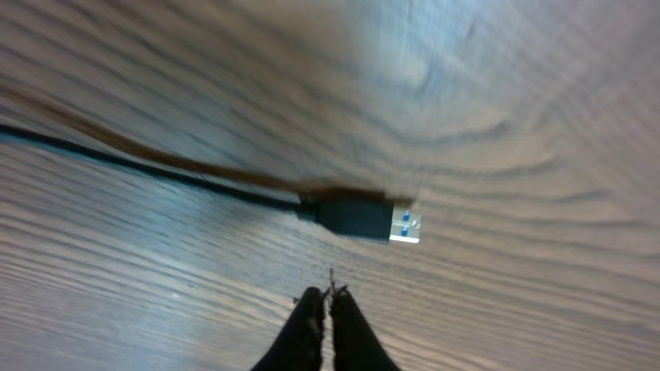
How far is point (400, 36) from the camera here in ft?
0.34

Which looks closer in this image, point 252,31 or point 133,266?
point 252,31

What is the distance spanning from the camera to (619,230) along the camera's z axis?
16.1 cm

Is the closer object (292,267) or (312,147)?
(312,147)

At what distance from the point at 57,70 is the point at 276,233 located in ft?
0.31

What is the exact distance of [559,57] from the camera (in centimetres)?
11.2

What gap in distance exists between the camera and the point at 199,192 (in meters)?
0.13

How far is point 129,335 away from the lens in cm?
17.8

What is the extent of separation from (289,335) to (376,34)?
0.290ft

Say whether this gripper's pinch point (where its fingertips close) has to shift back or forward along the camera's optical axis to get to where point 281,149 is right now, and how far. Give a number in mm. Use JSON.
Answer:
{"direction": "forward", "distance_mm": 28}

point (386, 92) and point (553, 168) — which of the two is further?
point (553, 168)

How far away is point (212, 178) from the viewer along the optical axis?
128 millimetres

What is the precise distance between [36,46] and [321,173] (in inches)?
3.81

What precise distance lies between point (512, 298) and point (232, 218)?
156 millimetres

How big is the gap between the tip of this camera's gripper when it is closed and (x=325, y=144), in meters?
0.06

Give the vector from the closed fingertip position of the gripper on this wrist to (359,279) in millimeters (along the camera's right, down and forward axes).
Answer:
(15, 13, 71)

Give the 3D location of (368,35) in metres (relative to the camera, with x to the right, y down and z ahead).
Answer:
(0.012, -0.047, 0.104)

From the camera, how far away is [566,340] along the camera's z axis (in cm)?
21.4

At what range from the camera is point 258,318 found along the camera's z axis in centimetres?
17.8

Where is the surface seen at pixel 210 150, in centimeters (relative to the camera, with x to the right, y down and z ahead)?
(-4.4, -1.3, 12.2)

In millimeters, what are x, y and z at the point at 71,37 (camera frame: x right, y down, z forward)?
(-77, -44, 98)

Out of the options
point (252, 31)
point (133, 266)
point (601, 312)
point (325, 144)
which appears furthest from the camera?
point (601, 312)

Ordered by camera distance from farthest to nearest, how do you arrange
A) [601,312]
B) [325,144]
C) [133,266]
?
[601,312]
[133,266]
[325,144]

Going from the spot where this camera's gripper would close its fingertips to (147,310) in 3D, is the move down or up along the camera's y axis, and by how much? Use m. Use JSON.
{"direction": "down", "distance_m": 0.029}

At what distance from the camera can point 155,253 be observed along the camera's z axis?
0.482ft

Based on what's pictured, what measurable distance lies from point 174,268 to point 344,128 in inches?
4.00

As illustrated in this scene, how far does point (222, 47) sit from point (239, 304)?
0.12 m
